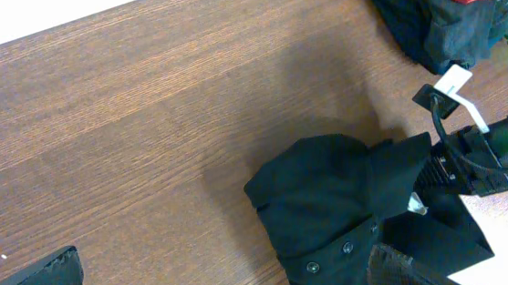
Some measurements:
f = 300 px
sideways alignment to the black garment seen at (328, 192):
right: 9.7 cm
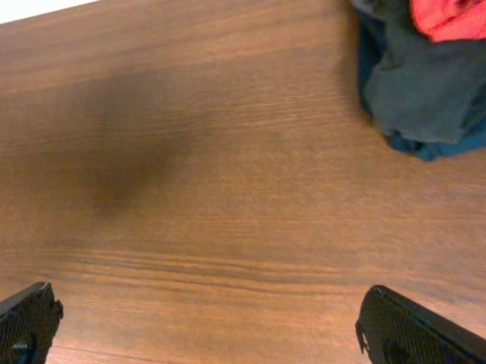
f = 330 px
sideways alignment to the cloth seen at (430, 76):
right: 17.8 cm
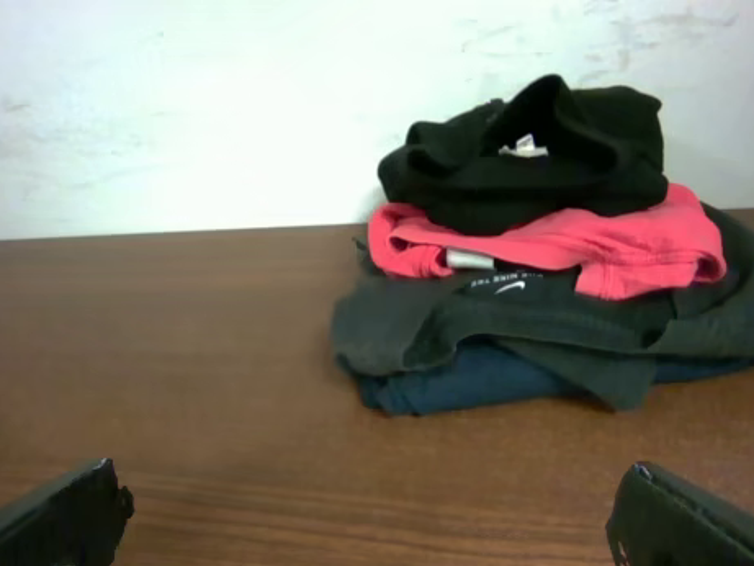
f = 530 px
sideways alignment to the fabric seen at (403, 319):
right: 2.0 cm
